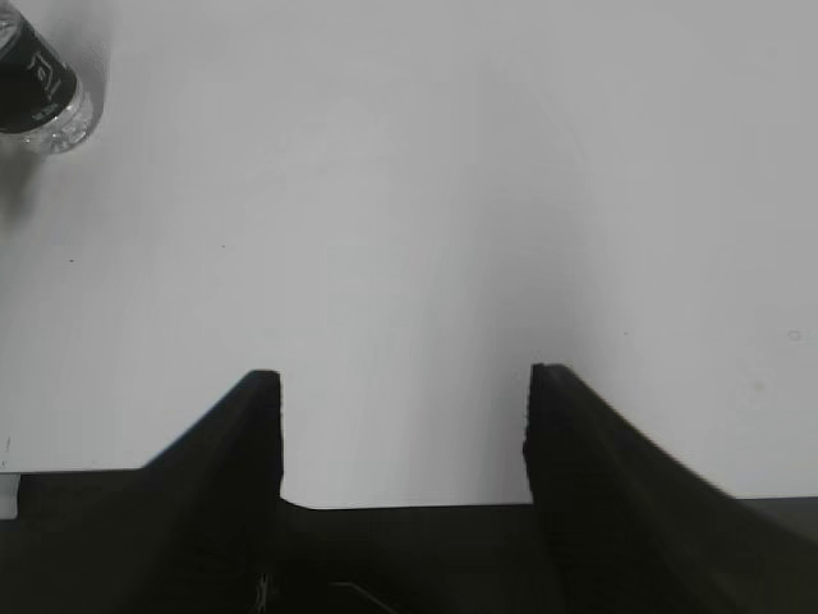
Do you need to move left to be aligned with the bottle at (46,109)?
yes
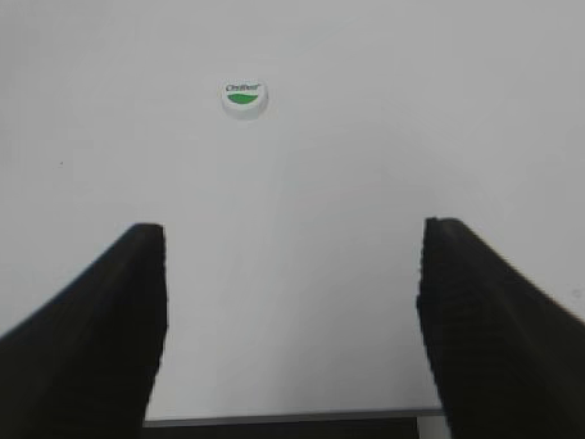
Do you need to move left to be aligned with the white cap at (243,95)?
yes
